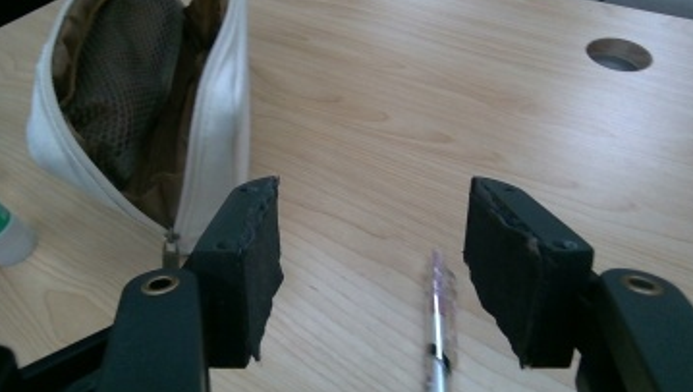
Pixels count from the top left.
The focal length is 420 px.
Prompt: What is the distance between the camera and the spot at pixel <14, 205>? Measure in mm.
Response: The distance between the lens and the spot at pixel <14, 205> is 275 millimeters.

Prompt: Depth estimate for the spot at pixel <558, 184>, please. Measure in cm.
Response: The camera is separated from the spot at pixel <558, 184> by 26.7 centimeters.

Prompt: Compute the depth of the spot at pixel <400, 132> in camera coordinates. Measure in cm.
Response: Relative to the camera, the spot at pixel <400, 132> sits at a depth of 30.2 centimeters.

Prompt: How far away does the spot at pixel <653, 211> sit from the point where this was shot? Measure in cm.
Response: From where the picture was taken, the spot at pixel <653, 211> is about 25.2 centimeters away.

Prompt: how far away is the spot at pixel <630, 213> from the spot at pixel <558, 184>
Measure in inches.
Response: The real-world distance between the spot at pixel <558, 184> and the spot at pixel <630, 213> is approximately 1.6 inches.

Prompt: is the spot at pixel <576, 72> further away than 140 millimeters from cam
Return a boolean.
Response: true

